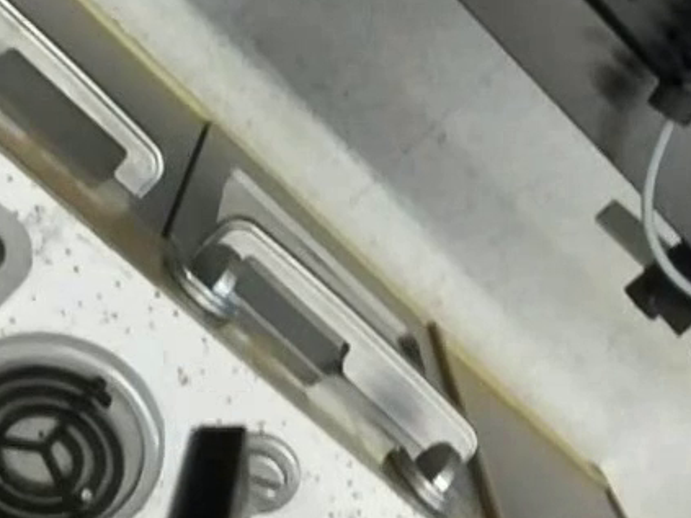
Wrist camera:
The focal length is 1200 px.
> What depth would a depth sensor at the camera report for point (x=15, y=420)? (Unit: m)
0.682 metres.
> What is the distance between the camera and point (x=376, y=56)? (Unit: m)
1.214 metres.
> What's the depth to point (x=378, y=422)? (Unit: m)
0.768 metres.
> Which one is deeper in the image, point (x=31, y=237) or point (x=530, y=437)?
Point (x=530, y=437).
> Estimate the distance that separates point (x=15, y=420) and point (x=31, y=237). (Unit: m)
0.110 metres.
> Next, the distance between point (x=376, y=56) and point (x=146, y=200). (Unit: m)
0.484 metres.
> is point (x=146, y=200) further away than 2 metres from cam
No.
